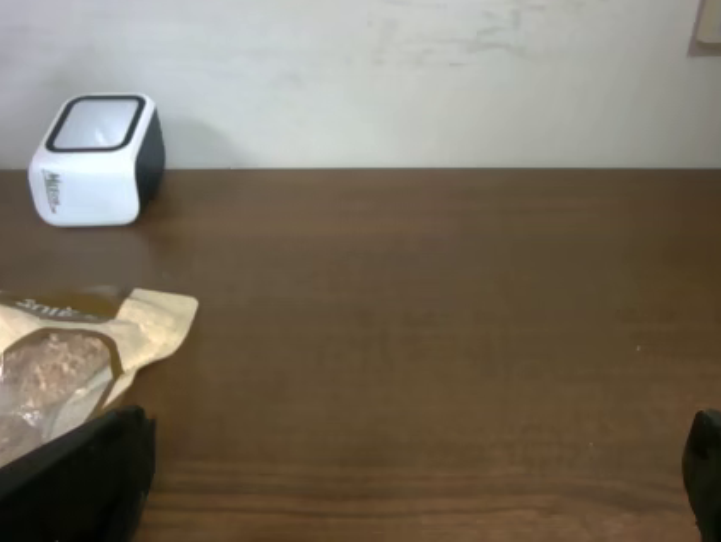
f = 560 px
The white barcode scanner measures 4.6 inches across.
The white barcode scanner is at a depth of 19.0 inches.
